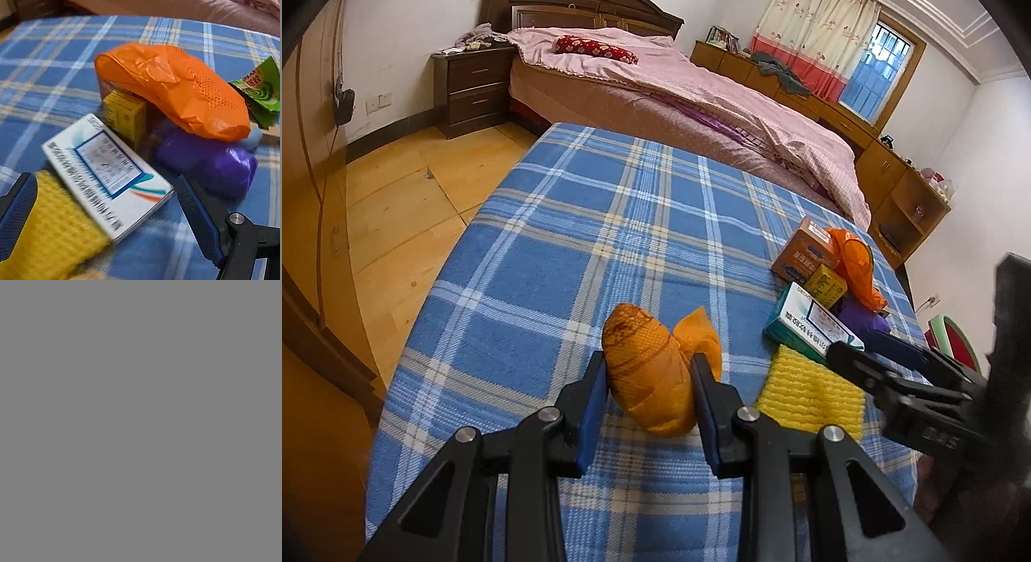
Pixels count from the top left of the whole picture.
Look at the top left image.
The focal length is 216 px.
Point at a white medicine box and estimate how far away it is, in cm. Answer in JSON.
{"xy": [107, 174], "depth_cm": 13.3}
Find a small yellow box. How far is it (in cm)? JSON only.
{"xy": [124, 113], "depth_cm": 13.9}
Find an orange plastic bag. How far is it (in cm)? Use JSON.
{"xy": [169, 92], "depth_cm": 12.2}
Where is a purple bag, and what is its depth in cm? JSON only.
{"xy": [207, 165], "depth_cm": 12.5}
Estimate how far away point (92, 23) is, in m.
0.324
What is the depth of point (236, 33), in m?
0.261
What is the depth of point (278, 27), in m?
0.482
